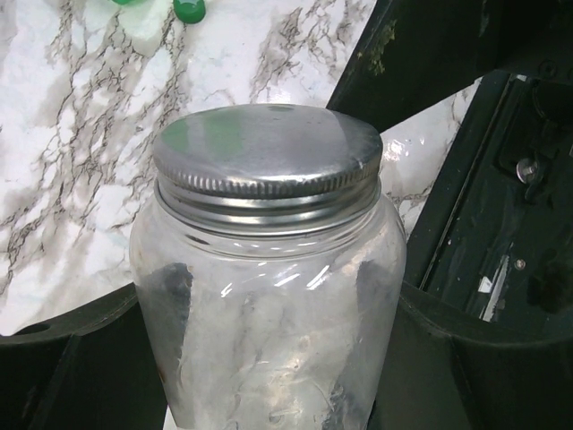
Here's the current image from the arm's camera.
- How long would a straight line from pixel <249, 77> to pixel <70, 136> be (m)? Reply in plain English.
- My estimate is 0.174 m.
- What is the distance between the camera and pixel <303, 111> (m)? Reply in plain English.
- Somewhere near 0.097 m.
- Between pixel <249, 77> and pixel <434, 67>, which is further from where the shot was taken? Reply in plain English.
- The farther one is pixel <249, 77>.
